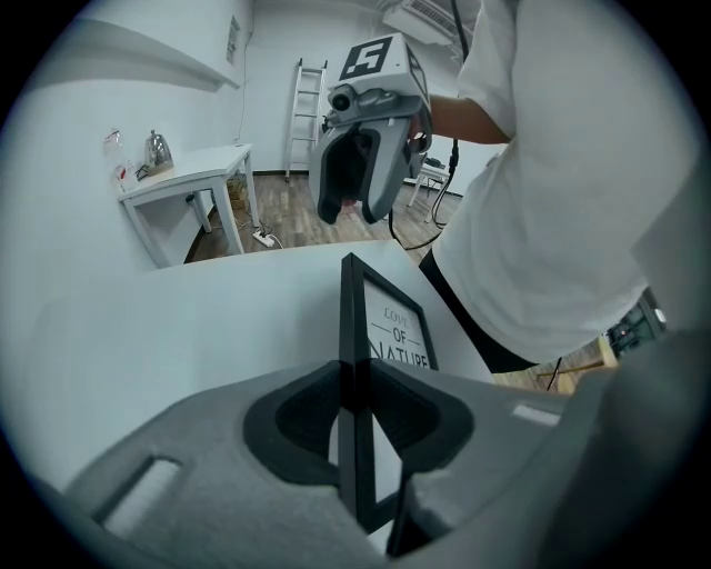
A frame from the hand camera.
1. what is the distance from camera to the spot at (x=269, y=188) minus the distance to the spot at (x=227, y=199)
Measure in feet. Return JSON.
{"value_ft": 5.0}
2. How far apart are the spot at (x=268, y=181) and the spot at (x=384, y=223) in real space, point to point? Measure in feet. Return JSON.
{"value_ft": 6.6}
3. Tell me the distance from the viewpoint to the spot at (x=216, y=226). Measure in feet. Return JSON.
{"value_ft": 4.4}
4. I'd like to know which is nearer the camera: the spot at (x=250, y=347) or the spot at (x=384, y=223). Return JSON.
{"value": "spot at (x=250, y=347)"}
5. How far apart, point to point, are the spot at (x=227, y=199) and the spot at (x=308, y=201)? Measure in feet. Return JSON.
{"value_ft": 5.1}
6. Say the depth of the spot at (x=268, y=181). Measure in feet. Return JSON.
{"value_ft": 7.5}
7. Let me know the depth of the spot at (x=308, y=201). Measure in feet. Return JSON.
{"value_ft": 6.6}
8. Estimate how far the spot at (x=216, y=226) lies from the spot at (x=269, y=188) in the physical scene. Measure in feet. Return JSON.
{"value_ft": 3.7}
